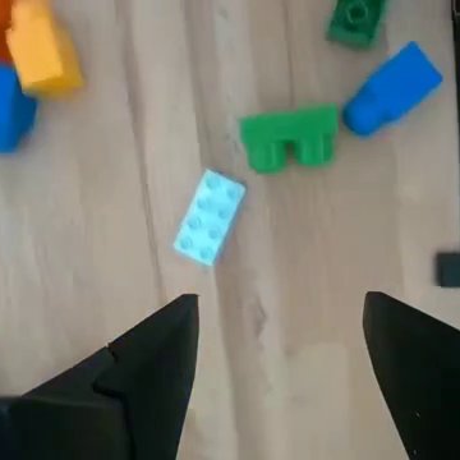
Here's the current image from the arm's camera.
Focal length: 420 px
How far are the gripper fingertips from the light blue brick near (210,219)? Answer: 19.8cm.
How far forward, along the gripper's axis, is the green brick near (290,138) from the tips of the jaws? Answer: 18.3cm.
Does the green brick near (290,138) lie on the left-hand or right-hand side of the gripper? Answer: Right.
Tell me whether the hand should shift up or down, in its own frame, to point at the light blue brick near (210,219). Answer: Down.
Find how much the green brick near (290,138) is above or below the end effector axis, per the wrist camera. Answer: Up by 2.1cm.
